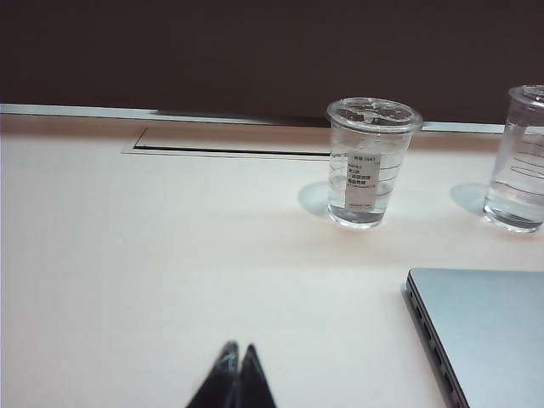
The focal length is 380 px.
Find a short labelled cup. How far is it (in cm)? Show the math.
Position in the image: (371, 162)
Edges: (374, 98), (374, 225)
Apparent size = 225 − 98 = 127 px
True size ≈ 14.1 cm
Distance from the camera = focal length × true size ÷ apparent size = 380 × 14.1 ÷ 127 = 42.2 cm
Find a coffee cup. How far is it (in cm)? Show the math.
Position in the image: (518, 156)
Edges: (513, 88), (513, 231)
Apparent size = 231 − 88 = 143 px
True size ≈ 16.1 cm
Distance from the camera = focal length × true size ÷ apparent size = 380 × 16.1 ÷ 143 = 42.8 cm
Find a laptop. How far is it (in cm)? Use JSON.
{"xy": [489, 326], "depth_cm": 28.8}
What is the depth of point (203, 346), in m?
0.282
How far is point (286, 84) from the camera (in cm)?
65.7
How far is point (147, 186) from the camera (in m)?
0.490
